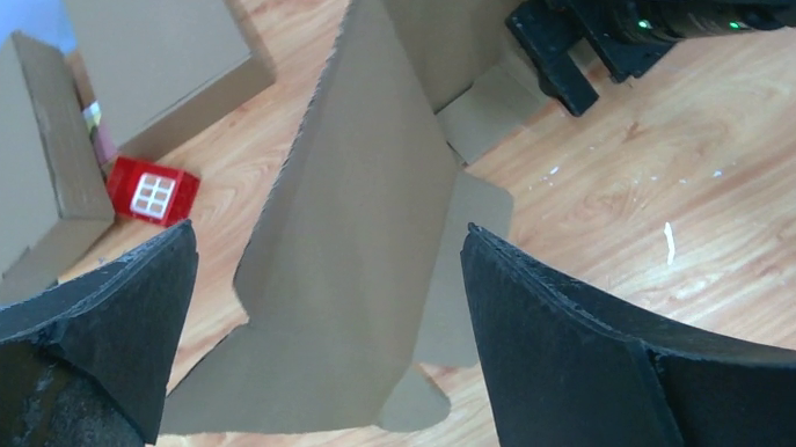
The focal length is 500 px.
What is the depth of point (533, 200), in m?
0.45
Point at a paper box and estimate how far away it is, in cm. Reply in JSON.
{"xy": [348, 281], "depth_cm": 29.4}
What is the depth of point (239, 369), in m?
0.21
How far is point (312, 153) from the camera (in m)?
0.23
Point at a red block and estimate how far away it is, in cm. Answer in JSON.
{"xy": [153, 189], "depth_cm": 55.4}
